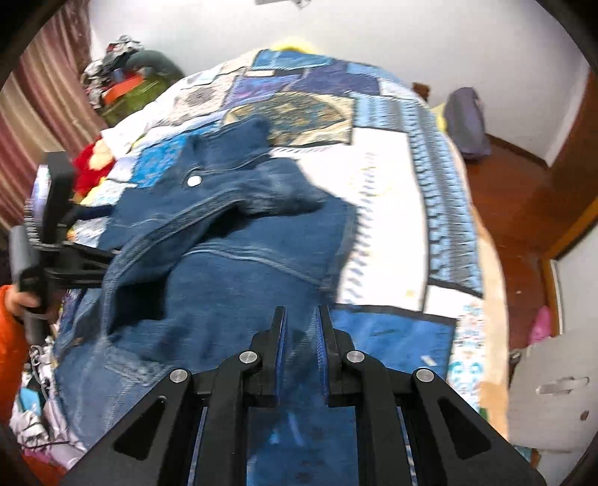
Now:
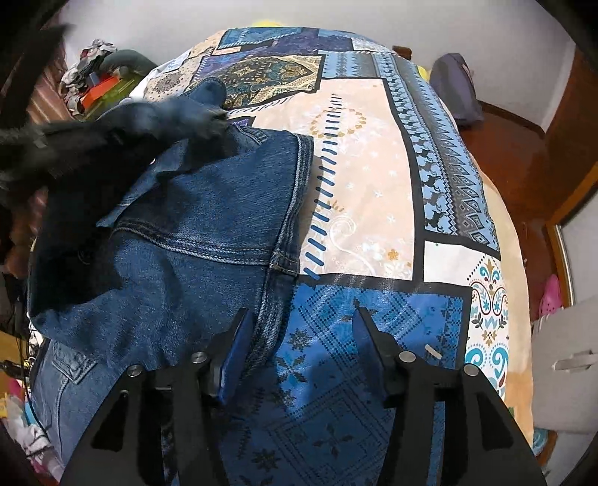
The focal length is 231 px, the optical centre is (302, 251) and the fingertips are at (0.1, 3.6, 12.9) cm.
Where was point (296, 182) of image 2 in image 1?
[343, 236]
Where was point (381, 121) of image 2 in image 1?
[405, 183]
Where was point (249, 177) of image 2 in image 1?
[309, 224]
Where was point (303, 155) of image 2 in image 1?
[349, 218]
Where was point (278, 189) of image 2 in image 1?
[330, 238]
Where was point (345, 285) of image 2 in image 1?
[374, 312]
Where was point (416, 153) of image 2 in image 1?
[429, 216]
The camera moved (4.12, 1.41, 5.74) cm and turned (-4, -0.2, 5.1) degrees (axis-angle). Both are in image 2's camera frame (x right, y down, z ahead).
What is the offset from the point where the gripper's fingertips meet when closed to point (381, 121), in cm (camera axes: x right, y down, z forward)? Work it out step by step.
In image 1: (405, 183)
Lens distortion: too large to triangulate
Depth ≈ 18.5 cm
Right of the camera ≈ 7.5 cm
Down from the camera ≈ -12.4 cm
Offset = (right, down, depth) - fingertips = (7.5, -12.4, 18.5) - (0.1, 3.6, 12.9) = (7.4, -16.0, 5.6) cm
Between the fingers? no
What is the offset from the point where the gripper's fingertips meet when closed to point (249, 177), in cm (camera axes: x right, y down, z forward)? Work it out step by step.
In image 1: (309, 224)
Lens distortion: small
Corrected for the turn = (309, 224) rotated by (4, 0.2, -5.1) degrees = (307, 207)
Parallax in x = 307 - 249 = 58 px
Pixels from centre = 307 - 302 = 5 px
Depth = (focal length * move right - pixels from centre * move ahead) / parallax = (231 * 4.12 - 5 * 5.74) / 58 = (951.72 - 28.7) / 58 = 923.02 / 58 = 15.9 cm
Right of the camera ≈ -3.8 cm
Down from the camera ≈ -5.4 cm
Offset = (right, down, depth) - fingertips = (-3.8, -5.4, 15.9) - (0.1, 3.6, 12.9) = (-3.9, -9.0, 3.0) cm
Between the fingers? no
